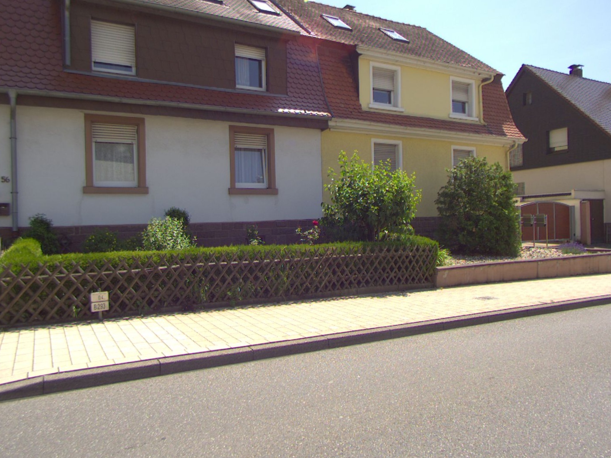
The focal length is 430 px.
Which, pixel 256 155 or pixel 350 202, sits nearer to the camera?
pixel 350 202

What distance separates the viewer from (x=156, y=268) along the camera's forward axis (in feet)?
20.5

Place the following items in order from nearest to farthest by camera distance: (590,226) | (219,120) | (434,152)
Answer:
(219,120)
(434,152)
(590,226)

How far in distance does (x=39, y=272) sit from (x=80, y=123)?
5201 mm

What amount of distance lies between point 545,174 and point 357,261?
791 inches

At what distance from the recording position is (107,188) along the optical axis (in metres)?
9.81

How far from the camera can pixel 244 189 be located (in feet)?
38.1

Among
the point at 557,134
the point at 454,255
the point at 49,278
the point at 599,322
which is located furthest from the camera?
the point at 557,134

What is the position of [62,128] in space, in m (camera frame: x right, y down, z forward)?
(-5.53, -2.19, 9.33)

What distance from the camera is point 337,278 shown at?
26.3 ft

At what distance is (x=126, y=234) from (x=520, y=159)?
22.6 m

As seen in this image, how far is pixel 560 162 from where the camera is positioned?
23287 mm

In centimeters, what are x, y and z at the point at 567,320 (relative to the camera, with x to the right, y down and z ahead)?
(405, 136, 699)

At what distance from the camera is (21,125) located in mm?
8925

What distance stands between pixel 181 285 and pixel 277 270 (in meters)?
1.63

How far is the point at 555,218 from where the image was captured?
19.9 meters

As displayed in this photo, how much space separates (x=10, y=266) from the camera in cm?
536

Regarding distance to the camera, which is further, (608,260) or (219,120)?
(608,260)

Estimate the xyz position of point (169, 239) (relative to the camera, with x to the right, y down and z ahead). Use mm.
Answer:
(-2568, 194, 7898)

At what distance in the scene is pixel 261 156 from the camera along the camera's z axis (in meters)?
12.3

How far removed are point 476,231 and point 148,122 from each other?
31.4 ft

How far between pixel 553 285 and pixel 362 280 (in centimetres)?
422

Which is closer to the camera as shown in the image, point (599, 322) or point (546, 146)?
point (599, 322)
